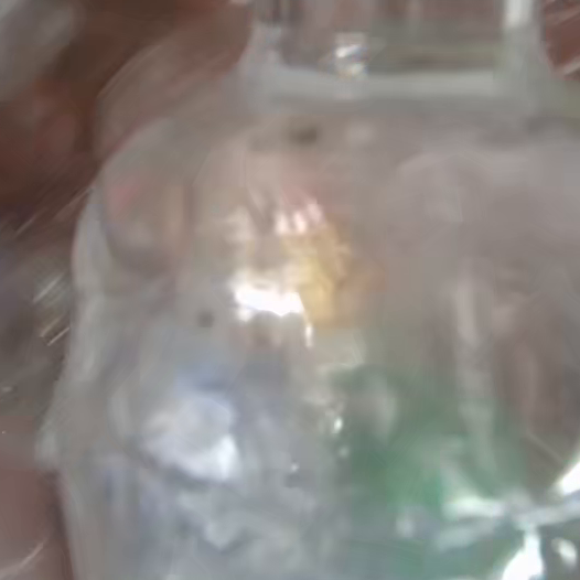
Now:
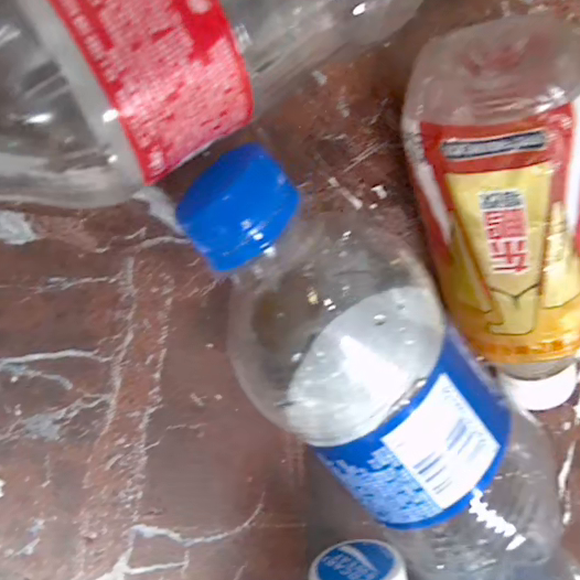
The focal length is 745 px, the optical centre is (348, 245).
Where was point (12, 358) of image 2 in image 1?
out of view
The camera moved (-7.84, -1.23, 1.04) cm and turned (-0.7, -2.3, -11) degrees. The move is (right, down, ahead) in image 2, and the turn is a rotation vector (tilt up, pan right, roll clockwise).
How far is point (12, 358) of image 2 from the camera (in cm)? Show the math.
Same point in image 1: out of view, so can't triangulate
Depth ~ 19.9 cm
